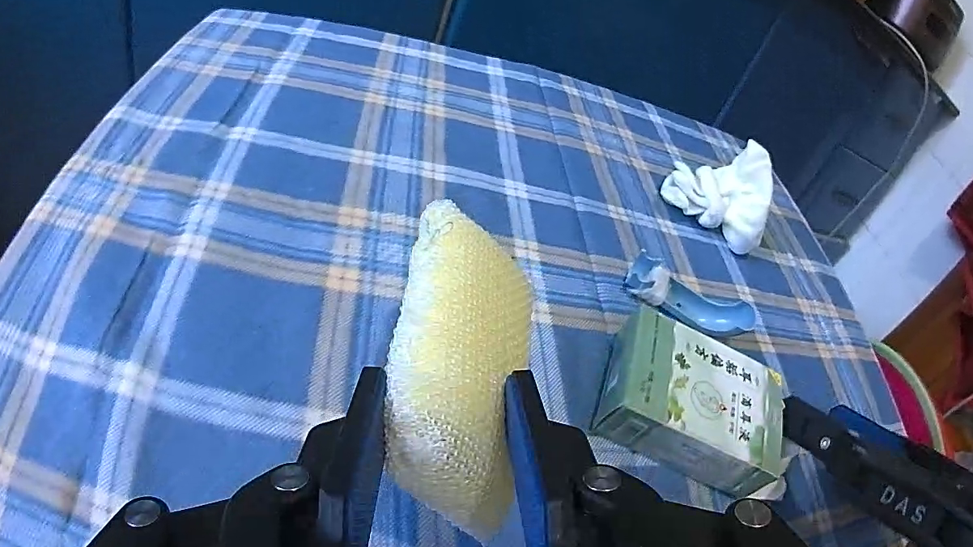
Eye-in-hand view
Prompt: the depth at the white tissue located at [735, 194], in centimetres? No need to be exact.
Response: Its depth is about 29 centimetres.

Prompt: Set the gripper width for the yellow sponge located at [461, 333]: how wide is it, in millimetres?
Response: I'd say 29 millimetres.

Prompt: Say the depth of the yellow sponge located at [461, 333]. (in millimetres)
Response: Depth: 121 millimetres.

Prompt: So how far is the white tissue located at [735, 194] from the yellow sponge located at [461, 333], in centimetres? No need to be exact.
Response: They're about 26 centimetres apart.

